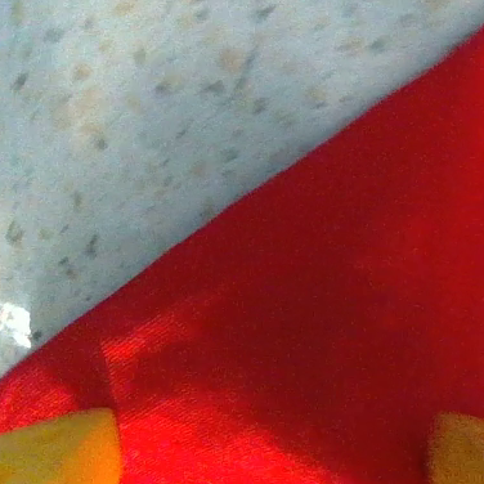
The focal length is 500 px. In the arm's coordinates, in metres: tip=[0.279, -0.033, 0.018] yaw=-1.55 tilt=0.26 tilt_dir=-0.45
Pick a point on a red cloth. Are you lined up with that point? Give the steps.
Red cloth: pixel (465, 255)
Where the gripper would land: (270, 438)
Gap right in the image ≈ 0.035 m
Gap up in the image ≈ 0.033 m
Image right, in the arm's axes = (cos(yaw), sin(yaw)) = (cos(-1.55), sin(-1.55)) = (0.021, -1.000)
Image up, in the arm's axes = (-sin(yaw), cos(yaw)) = (1.000, 0.021)
Move = gap right · image right + gap up · image up = 0.035 · (0.021, -1.000) + 0.033 · (1.000, 0.021) = (0.034, -0.034) m
Goal = tip + move = (0.279, -0.033) + (0.034, -0.034) = (0.313, -0.067) m
Length of the move = √(0.034² + (-0.034)²) = 0.048 m
Lined up (within 0.02 m)? 0.048 ≥ 0.02, so no
